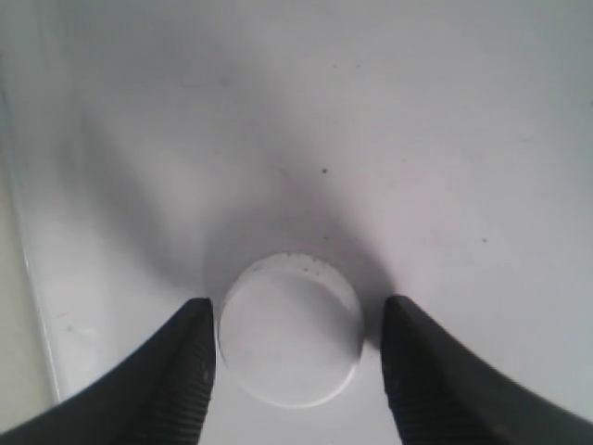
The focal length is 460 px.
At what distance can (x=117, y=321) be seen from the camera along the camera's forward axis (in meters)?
0.143

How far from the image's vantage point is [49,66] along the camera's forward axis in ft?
0.427

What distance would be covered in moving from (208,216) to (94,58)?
2.10 inches

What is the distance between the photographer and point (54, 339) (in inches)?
5.77

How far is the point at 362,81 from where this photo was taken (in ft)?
0.386

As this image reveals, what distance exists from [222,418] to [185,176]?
7.5 centimetres

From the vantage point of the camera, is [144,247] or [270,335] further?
[144,247]

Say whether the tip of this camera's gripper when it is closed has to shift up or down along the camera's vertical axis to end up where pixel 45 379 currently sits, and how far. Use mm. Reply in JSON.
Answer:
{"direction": "down", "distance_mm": 24}

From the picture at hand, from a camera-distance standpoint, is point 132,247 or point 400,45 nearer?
point 400,45

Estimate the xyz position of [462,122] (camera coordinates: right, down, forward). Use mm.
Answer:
(42, -21, 115)

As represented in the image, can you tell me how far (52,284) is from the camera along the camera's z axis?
14.3 centimetres

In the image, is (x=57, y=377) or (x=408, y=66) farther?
(x=57, y=377)

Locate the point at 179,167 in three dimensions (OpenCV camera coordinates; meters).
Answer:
(-0.033, -0.011, 0.130)

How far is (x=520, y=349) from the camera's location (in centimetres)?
12.2

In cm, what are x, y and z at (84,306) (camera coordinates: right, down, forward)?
(-6.5, 3.2, 14.3)

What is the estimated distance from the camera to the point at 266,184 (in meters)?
0.127

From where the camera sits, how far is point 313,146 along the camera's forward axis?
12.3 centimetres

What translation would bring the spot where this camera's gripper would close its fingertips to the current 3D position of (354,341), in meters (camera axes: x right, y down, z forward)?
(0.013, 0.000, -0.009)

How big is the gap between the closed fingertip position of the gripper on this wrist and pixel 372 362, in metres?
0.026

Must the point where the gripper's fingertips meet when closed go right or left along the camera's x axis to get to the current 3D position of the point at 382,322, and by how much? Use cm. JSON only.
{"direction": "right", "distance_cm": 2.3}

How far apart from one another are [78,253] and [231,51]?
7.7 centimetres

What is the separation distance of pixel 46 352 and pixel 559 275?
15.3cm

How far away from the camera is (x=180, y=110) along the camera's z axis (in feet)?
0.414

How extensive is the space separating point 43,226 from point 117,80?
5.1 centimetres

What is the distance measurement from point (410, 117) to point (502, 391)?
6.8 cm
